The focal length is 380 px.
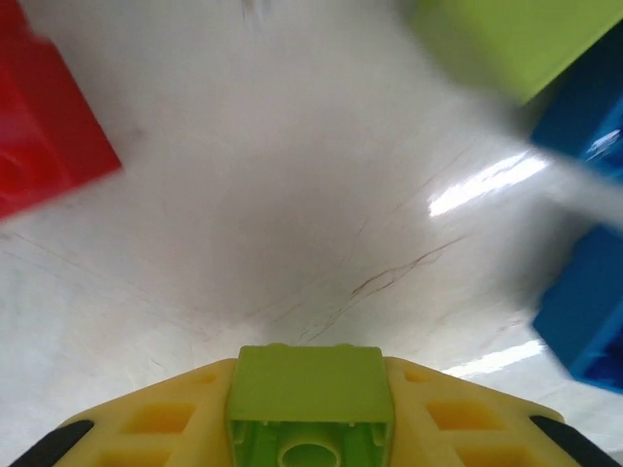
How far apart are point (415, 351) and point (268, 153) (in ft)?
0.228

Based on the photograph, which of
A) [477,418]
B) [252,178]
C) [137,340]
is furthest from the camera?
[137,340]

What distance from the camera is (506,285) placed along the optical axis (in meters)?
0.100

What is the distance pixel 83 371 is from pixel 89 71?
0.090 metres

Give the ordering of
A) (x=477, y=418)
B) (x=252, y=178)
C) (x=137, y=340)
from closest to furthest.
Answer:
(x=477, y=418) < (x=252, y=178) < (x=137, y=340)

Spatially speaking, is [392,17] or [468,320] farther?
[468,320]

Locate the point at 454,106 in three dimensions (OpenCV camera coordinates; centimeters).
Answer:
(3.3, -2.8, 8.4)

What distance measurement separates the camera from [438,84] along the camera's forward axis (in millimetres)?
82

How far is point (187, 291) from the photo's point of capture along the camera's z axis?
4.17 inches

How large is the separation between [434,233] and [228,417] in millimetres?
63

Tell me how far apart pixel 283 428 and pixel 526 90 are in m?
0.077

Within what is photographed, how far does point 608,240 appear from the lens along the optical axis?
3.27 inches

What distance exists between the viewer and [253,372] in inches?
3.16

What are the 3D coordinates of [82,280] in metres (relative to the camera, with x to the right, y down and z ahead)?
(-0.063, 0.013, 0.106)

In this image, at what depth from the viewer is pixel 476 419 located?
0.228ft

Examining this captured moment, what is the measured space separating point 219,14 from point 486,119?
2.43 inches

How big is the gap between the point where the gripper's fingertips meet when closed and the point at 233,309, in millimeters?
29

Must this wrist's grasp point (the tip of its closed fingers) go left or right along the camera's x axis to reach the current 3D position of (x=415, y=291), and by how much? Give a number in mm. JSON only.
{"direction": "right", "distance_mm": 28}

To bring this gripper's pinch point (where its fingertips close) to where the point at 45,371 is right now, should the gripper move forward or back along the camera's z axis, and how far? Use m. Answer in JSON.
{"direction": "forward", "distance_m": 0.028}

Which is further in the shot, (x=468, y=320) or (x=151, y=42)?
(x=468, y=320)

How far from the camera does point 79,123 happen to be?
0.082 metres

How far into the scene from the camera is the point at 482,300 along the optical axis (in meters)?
0.102

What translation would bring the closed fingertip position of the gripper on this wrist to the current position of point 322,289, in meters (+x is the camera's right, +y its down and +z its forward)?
(0.004, -0.020, 0.010)

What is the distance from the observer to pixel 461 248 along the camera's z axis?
97mm

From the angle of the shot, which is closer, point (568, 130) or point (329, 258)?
point (568, 130)

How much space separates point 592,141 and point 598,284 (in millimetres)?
34

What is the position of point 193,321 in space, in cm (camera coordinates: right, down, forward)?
(-3.2, 2.5, 11.0)
